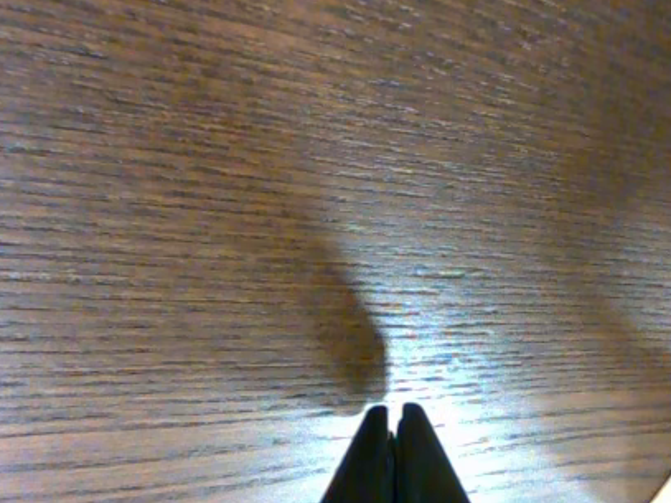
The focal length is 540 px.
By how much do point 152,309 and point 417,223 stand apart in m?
0.043

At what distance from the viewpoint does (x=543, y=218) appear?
9.3cm

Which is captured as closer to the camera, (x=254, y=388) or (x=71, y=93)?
(x=71, y=93)

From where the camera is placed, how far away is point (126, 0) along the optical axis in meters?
0.067

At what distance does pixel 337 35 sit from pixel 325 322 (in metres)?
0.046

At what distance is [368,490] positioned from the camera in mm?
65

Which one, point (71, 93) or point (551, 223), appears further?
point (551, 223)

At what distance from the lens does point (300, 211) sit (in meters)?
0.083

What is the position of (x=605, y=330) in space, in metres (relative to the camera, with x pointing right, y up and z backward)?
(0.058, -0.017, -0.109)

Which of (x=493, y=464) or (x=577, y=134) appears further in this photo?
(x=493, y=464)

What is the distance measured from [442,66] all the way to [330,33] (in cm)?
1.7

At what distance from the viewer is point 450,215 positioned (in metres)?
0.089

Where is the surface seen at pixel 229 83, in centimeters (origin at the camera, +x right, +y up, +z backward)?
(-1.4, 2.2, -7.3)

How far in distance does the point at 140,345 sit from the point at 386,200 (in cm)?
4.4

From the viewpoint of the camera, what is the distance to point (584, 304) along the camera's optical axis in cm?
10.5

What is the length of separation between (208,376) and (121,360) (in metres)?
0.014

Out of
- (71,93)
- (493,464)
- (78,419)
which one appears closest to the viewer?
(71,93)

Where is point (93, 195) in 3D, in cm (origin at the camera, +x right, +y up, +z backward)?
(-3.2, 0.8, -7.6)

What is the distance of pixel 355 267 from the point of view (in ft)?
0.293

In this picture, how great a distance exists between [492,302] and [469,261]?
0.011m

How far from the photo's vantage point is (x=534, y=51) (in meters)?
0.080

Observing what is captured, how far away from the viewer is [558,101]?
0.276 feet

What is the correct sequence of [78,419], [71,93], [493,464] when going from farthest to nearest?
1. [493,464]
2. [78,419]
3. [71,93]
